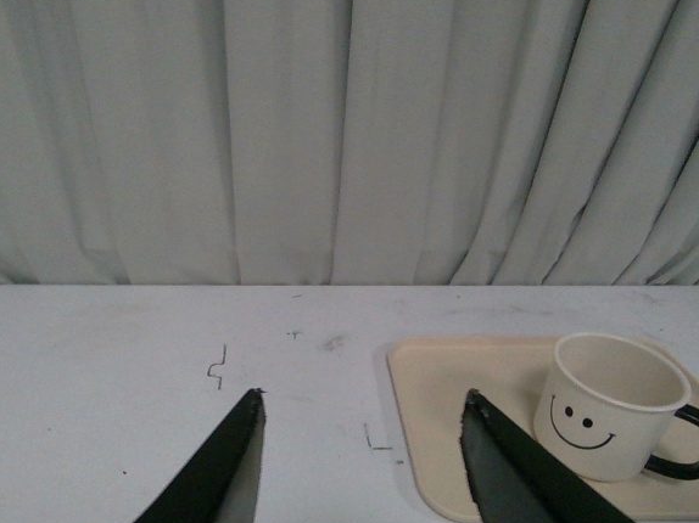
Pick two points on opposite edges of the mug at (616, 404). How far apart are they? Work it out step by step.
Physical span ≈ 11.3 cm
Edge pixels: (616, 337), (616, 479)
Span in pixels = 479 - 337 = 142 px
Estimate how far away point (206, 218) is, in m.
0.570
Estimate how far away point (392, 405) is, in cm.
45.7
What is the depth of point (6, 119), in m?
0.491
